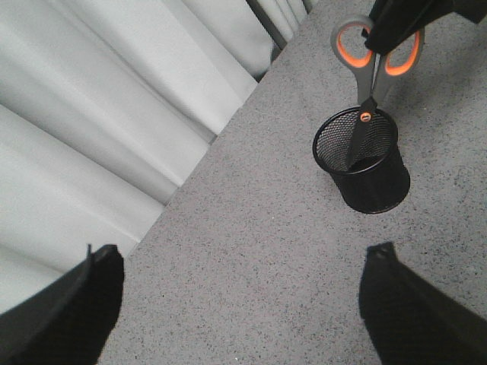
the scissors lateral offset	13.3 cm right
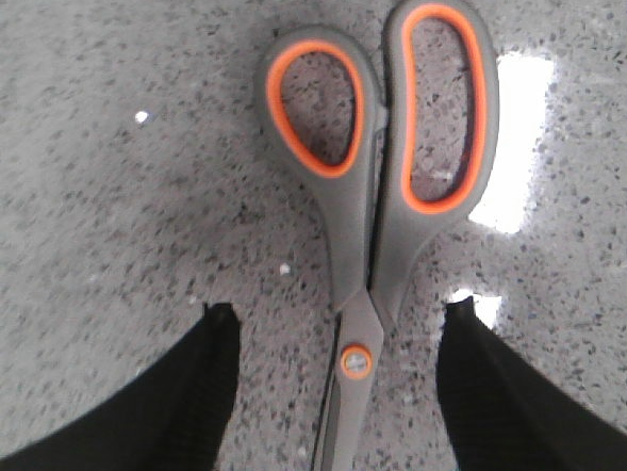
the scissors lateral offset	1.2 cm right
